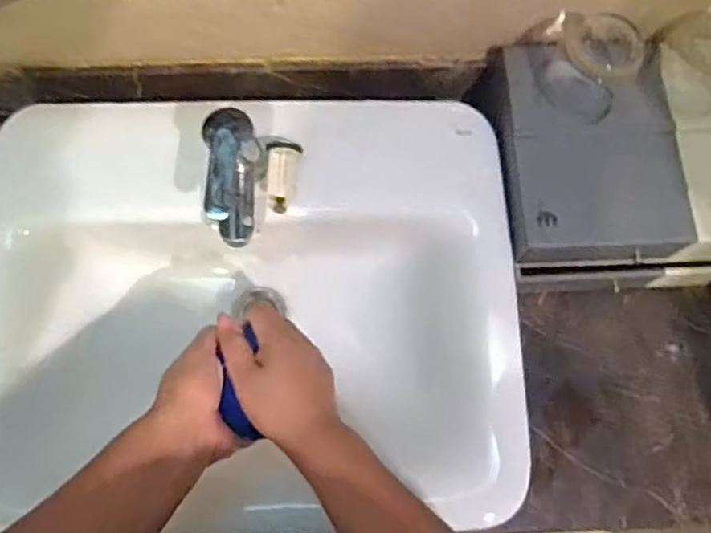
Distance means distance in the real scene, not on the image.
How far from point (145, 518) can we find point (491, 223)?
423 millimetres

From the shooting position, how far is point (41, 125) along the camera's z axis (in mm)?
644

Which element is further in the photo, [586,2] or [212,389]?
[586,2]

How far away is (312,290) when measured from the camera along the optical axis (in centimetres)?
72.1

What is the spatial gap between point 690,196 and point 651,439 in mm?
264

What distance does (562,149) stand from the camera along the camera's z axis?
63.3cm

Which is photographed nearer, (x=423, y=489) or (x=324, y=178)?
(x=423, y=489)

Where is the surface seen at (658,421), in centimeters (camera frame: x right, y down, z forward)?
(33.1, 16.9, 68.2)

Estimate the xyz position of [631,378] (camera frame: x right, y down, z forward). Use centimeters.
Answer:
(30.8, 12.5, 69.8)

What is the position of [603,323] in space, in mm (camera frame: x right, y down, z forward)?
(282, 65, 707)

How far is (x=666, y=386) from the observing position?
2.270 ft

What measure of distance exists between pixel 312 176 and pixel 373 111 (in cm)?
9.7

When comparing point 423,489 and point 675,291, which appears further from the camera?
point 675,291

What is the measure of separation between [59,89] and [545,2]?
548 millimetres

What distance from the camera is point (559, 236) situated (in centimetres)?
60.8

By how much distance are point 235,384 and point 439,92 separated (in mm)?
413

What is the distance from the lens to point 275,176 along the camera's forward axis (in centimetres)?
62.8

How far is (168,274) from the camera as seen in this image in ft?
2.333

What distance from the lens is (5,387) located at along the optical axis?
0.605 meters

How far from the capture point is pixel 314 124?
672 mm

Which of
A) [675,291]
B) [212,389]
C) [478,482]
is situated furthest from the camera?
[675,291]

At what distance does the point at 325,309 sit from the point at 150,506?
13.18 inches

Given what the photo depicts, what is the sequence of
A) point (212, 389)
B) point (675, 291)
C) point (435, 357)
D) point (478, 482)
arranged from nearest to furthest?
point (212, 389) → point (478, 482) → point (435, 357) → point (675, 291)
